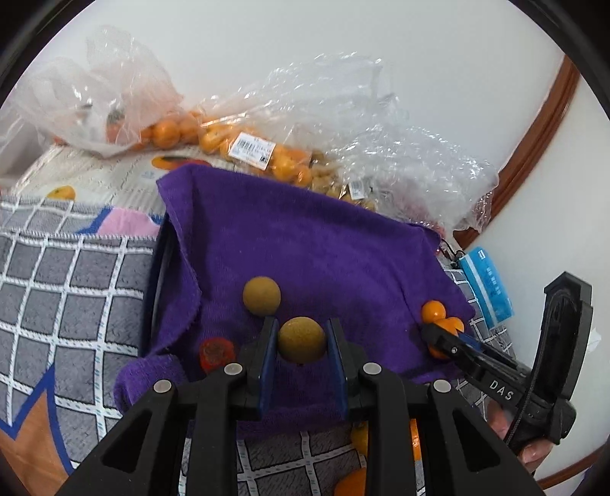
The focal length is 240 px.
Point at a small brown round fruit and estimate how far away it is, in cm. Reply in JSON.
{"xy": [302, 338], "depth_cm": 10.6}
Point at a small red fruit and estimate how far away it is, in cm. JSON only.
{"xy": [216, 353], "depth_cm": 11.4}
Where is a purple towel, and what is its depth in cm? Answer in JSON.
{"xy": [305, 244], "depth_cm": 23.5}
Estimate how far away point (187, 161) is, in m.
0.245
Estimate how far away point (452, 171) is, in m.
0.250
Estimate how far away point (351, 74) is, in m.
0.225
